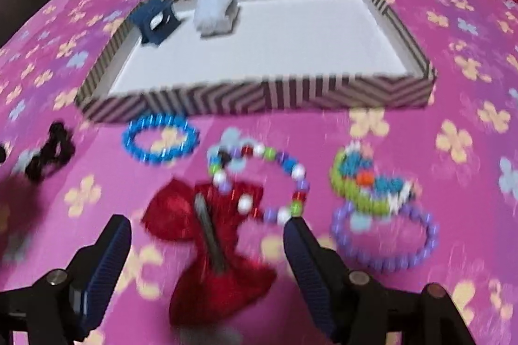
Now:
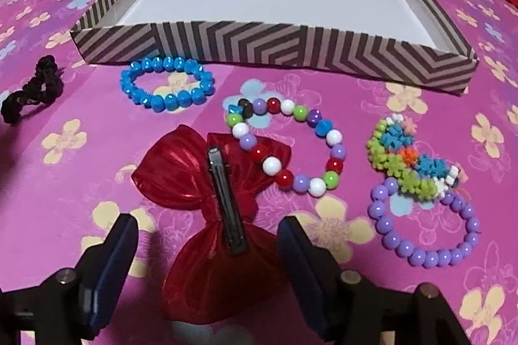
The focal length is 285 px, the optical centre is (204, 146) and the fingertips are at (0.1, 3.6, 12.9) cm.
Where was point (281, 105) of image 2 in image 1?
[253, 150]
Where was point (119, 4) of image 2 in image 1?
[112, 65]
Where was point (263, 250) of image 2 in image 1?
[241, 272]
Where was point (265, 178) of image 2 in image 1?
[240, 215]
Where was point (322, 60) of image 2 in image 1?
[287, 103]
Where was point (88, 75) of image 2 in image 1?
[94, 136]
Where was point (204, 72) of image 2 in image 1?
[189, 127]
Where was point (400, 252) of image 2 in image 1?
[360, 261]
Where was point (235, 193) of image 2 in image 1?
[218, 228]
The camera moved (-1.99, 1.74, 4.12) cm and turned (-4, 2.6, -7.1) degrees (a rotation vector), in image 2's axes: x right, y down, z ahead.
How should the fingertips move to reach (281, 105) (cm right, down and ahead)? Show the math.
In image 1: (253, 150)
Lens distortion: small
Without the rotation = (253, 150) rotated by (4, -2.6, 7.1) degrees = (240, 135)
Disparity in x = 240 - 281 = -41 px
Pixels from centre = 240 - 204 = 36 px
Depth = (focal length * move right - pixels from centre * move ahead) / disparity = (285 * (-1.99) - 36 * 4.12) / (-41) = (-567.15 - 148.32) / (-41) = -715.47 / (-41) = 17.5 cm
Right of the camera: about 4.9 cm
Down from the camera: about -2.6 cm
Offset = (right, down, depth) - fingertips = (4.9, -2.6, 17.5) - (0.1, 3.6, 12.9) = (4.8, -6.2, 4.6) cm
Between the fingers? no
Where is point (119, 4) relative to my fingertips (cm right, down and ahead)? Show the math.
In image 1: (112, 65)
Lens distortion: too large to triangulate
Depth by eye: about 26.4 cm
Right of the camera: about -9.0 cm
Down from the camera: about -15.0 cm
Offset = (right, down, depth) - fingertips = (-9.0, -15.0, 26.4) - (0.1, 3.6, 12.9) = (-9.1, -18.6, 13.5) cm
Between the fingers? no
